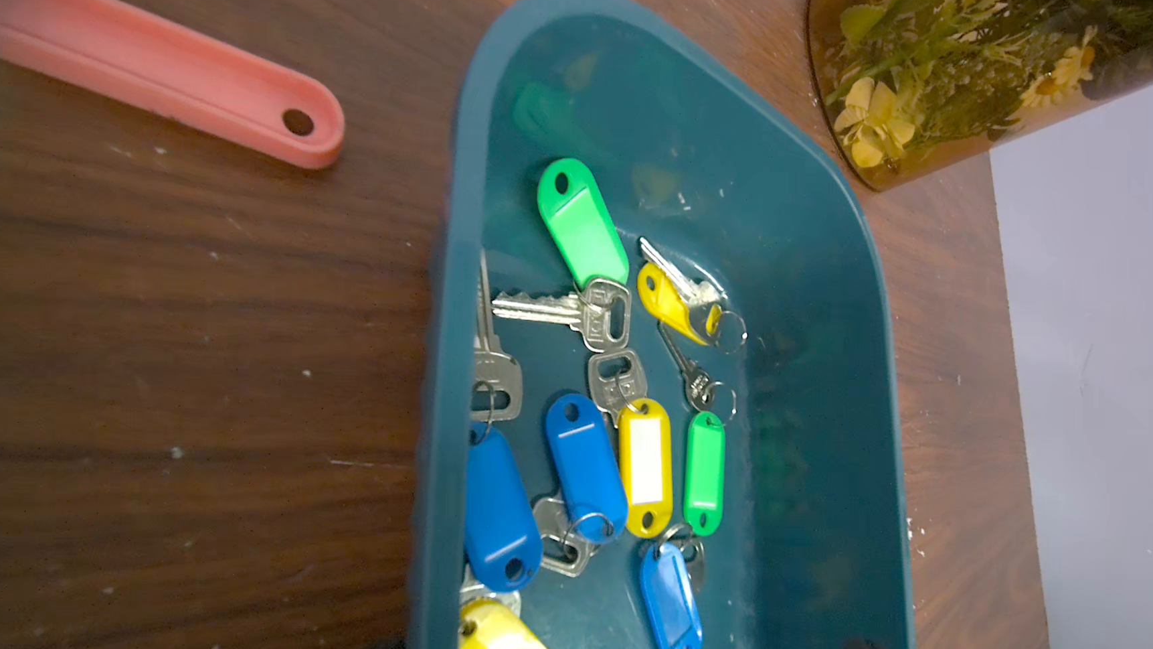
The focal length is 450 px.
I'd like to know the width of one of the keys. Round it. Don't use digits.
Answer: Two centimetres
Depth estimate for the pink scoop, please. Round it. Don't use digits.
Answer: Ten centimetres
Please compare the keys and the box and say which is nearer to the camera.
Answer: The keys
